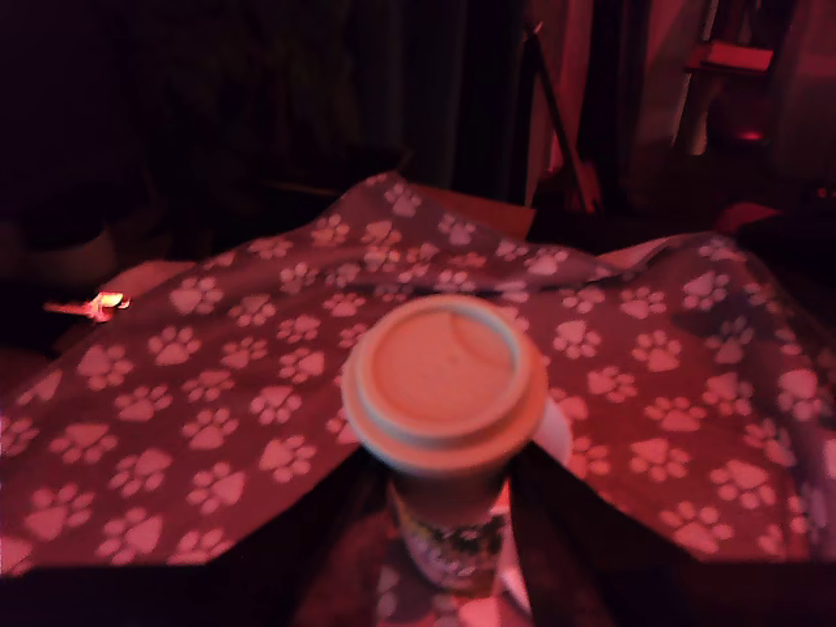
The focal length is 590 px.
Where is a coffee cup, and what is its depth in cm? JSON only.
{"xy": [444, 379], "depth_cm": 9.7}
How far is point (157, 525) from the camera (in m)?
0.315
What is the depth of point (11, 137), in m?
0.362
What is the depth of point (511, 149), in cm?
106.3
